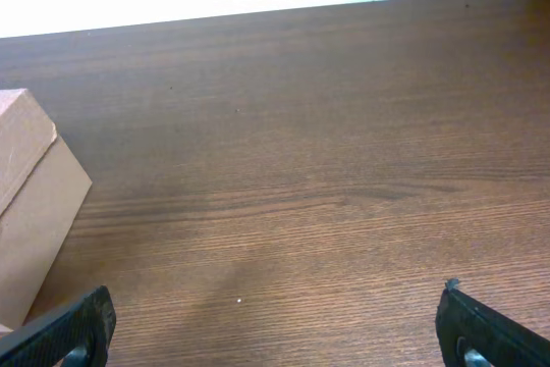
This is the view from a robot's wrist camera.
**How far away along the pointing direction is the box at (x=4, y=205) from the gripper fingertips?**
109 mm or so.

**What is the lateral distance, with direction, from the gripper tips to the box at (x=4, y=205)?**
Just about 173 mm to the left.

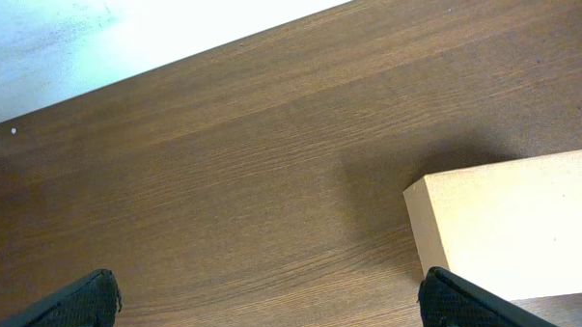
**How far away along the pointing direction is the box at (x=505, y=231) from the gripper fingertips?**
179 mm or so.

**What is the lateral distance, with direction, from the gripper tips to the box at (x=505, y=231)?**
Just about 228 mm to the right.

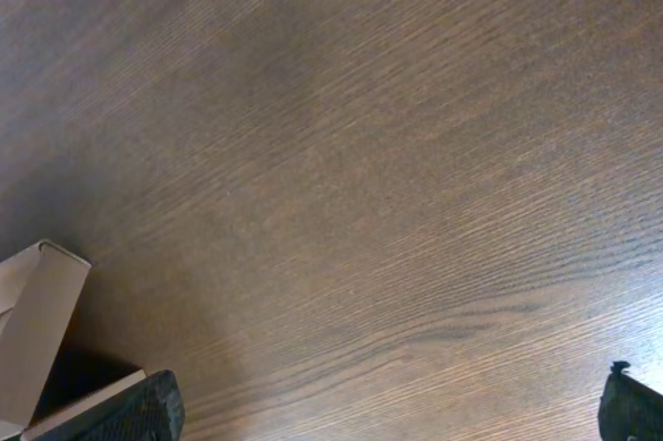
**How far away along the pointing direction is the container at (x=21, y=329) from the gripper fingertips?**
166 mm or so.

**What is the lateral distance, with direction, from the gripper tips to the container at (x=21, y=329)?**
Just about 257 mm to the left.

